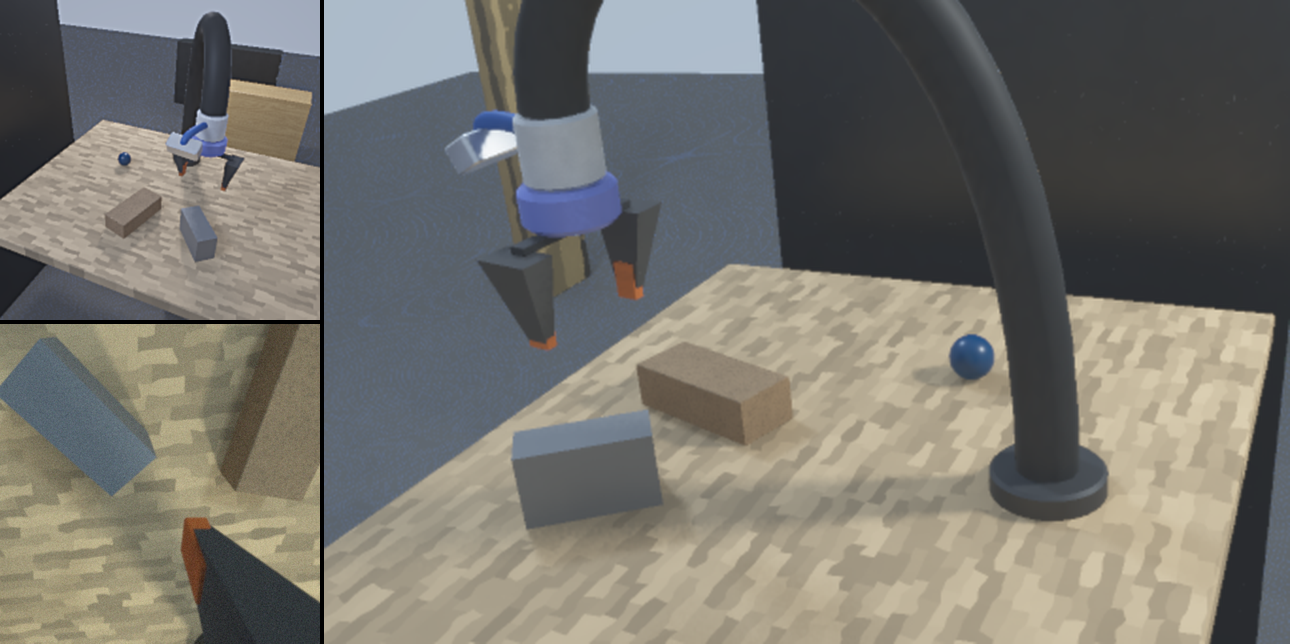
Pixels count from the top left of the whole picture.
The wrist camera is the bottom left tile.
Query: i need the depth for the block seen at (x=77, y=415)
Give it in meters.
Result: Approximately 0.204 m
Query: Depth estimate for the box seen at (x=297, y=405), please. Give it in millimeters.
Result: Approximately 245 mm
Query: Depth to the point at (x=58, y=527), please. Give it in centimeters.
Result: Approximately 31.3 cm
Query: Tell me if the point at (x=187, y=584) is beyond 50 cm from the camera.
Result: No
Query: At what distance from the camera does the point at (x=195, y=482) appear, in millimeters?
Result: Approximately 311 mm
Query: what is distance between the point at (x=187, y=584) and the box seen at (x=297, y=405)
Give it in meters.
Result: Approximately 0.227 m
